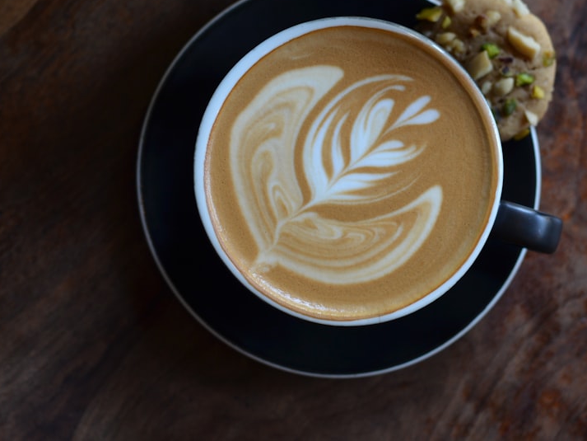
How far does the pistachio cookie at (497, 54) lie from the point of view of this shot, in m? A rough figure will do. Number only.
0.38
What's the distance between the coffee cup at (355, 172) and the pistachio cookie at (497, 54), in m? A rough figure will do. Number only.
0.08
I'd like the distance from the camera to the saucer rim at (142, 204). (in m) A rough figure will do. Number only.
0.37
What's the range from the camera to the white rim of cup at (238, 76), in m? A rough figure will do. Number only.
0.34
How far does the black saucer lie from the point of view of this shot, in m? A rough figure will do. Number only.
0.38
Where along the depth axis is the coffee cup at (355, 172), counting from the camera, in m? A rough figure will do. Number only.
0.35
